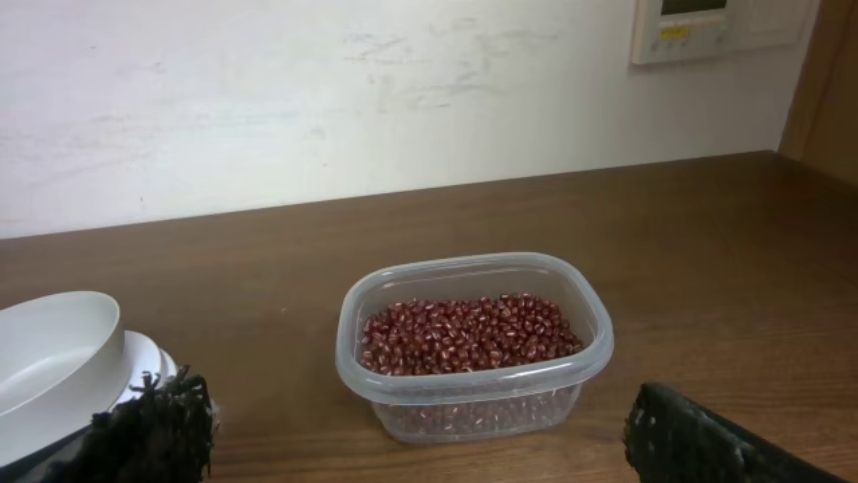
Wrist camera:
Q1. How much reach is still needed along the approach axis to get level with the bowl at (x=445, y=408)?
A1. 0.110m

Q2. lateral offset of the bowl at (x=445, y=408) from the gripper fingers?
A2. right by 0.011m

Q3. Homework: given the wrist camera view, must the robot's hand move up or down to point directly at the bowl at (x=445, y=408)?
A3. down

